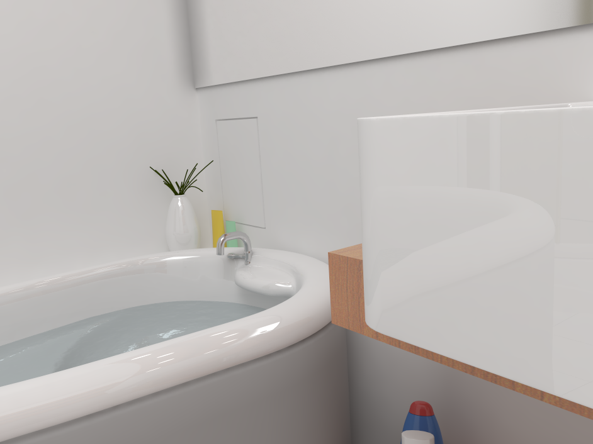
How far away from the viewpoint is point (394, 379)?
1355 mm

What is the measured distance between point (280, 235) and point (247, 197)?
190mm

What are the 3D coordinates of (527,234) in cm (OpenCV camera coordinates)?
(18, 1, 43)

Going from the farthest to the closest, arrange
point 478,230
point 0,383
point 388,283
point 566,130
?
point 0,383, point 388,283, point 478,230, point 566,130

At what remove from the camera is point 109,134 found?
5.58 feet

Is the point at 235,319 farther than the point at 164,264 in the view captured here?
No

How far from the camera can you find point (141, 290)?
1.56 metres

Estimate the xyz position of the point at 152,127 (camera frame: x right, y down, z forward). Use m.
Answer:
(-0.46, -0.30, 1.79)

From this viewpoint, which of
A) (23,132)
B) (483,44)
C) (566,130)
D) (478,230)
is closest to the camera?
(566,130)

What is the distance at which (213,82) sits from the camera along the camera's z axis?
1.77 m

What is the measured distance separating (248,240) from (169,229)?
0.36 meters

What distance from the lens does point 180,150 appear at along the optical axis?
6.08 feet

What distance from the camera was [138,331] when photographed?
1366mm

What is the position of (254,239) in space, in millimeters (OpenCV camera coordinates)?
(-133, 54, 1744)

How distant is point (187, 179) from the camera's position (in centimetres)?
188

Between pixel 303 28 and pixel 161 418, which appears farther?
pixel 303 28

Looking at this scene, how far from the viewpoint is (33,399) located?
80 cm

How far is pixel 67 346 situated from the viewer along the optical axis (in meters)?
1.30

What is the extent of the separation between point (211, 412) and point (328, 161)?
2.30 ft

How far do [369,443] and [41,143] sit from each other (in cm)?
123

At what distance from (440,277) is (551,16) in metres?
0.64

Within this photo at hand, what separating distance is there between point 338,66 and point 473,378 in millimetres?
762

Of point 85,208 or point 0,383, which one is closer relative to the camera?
point 0,383
